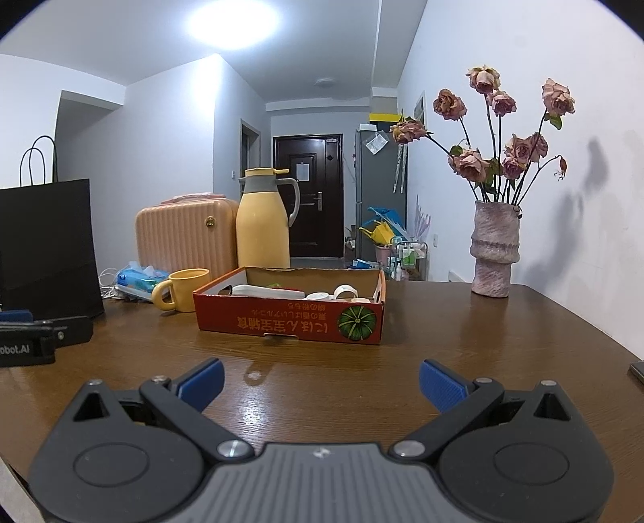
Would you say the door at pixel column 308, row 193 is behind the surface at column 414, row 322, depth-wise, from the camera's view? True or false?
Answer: True.
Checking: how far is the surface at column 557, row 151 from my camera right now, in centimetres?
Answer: About 55.9 centimetres.
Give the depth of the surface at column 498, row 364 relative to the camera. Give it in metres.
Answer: About 0.377 metres.
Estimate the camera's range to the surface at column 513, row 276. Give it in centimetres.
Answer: About 89.4 centimetres.
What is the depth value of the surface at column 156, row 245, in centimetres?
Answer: About 73.2 centimetres.
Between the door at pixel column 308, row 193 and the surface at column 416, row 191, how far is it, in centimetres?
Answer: About 248.5 centimetres.
